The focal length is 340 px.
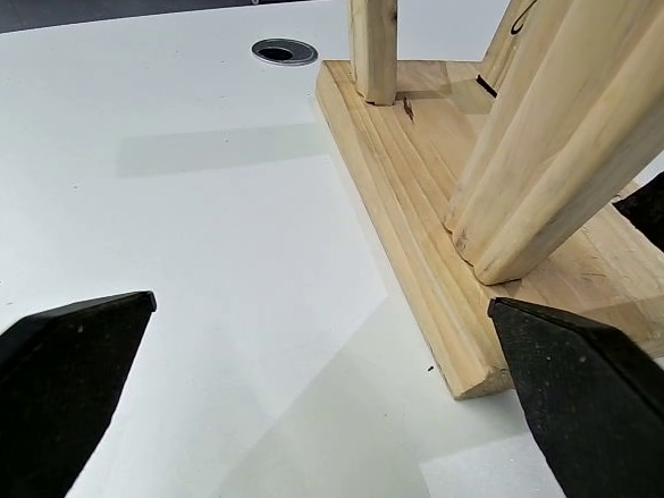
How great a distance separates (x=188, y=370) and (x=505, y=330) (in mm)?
105

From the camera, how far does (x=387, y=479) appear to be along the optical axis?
0.105 meters

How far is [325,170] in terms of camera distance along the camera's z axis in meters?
0.213

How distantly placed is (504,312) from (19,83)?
33.6 centimetres

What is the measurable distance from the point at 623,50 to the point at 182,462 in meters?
0.150

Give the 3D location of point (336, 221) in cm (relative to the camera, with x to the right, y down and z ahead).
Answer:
(0.2, -1.4, 18.3)

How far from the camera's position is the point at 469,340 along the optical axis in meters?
0.115

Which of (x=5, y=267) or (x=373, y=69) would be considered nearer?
(x=5, y=267)

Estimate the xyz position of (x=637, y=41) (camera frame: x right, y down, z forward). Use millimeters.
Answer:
(57, -38, 66)

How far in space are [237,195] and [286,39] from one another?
0.765 feet

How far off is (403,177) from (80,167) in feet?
0.575

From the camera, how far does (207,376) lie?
0.398ft

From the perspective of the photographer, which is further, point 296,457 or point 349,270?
point 349,270

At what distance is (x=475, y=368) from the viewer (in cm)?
11.2

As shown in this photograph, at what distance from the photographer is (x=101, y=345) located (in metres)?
0.074

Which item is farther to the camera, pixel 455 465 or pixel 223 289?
pixel 223 289

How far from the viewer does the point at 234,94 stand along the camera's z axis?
265 mm

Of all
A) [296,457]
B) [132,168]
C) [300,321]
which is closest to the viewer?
[296,457]

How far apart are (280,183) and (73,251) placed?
0.105 meters

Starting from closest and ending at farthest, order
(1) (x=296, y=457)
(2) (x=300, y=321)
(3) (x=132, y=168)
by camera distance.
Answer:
(1) (x=296, y=457) < (2) (x=300, y=321) < (3) (x=132, y=168)

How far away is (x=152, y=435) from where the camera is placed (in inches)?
4.21

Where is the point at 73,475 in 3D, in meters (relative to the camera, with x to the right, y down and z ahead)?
(-0.050, 0.044, 0.063)

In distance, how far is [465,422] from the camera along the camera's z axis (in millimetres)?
120
